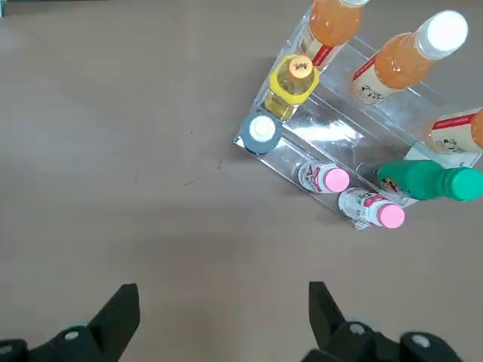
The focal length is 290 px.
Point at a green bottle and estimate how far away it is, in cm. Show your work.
Location: (426, 182)
Edge pixels: (428, 199), (429, 160)
Span in the image = sqrt((429 - 428)**2 + (199 - 160)**2) = 39 px
True span ~ 6.0 cm
Depth = focal length * true span / span in the image = 290 * 6.0 / 39 = 44.6 cm
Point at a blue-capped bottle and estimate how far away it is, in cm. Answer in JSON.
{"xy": [262, 130], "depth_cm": 44.7}
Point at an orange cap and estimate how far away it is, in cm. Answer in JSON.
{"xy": [301, 65], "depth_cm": 35.2}
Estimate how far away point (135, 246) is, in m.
0.691
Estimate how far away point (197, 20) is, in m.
0.654
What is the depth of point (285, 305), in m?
0.690
